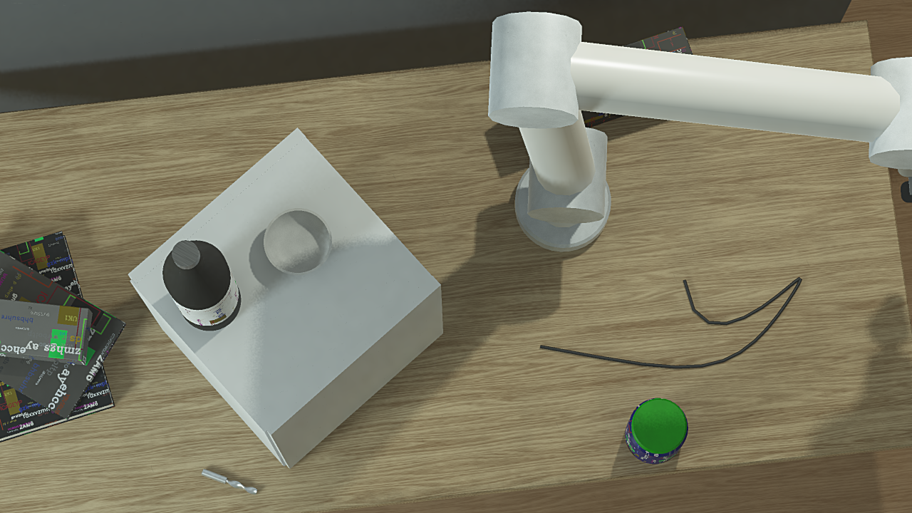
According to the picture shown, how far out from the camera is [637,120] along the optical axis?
3721mm

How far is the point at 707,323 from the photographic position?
3.66 metres

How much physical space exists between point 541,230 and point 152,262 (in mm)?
598

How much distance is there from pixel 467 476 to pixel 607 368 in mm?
240

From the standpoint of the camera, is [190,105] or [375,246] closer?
[375,246]

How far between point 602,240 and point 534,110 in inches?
29.37

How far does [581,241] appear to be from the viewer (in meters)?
3.65

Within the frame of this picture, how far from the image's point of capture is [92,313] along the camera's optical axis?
11.898ft

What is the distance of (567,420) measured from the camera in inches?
143.37

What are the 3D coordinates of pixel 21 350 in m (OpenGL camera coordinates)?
(-0.577, -0.124, -3.580)

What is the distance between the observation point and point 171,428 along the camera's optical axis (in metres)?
3.64

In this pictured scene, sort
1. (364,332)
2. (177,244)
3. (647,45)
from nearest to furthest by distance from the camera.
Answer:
(177,244) → (364,332) → (647,45)

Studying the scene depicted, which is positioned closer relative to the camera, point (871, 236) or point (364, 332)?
point (364, 332)

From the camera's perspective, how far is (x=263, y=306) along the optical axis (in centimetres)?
330.3

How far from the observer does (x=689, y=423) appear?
3640 millimetres

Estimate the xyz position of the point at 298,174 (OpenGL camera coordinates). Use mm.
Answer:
(-194, 101, -3334)

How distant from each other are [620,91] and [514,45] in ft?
0.42
